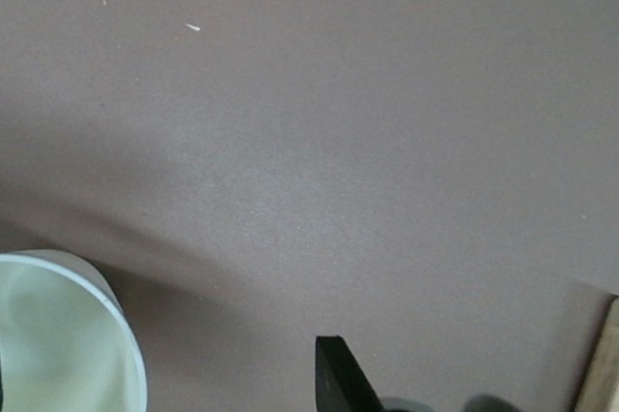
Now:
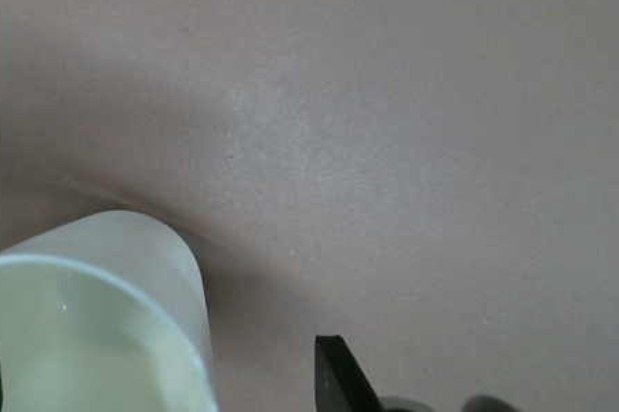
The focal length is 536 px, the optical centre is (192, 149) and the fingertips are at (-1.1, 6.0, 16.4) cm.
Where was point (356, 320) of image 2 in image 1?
[290, 342]
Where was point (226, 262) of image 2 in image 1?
[165, 294]
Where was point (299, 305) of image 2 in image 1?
[235, 330]
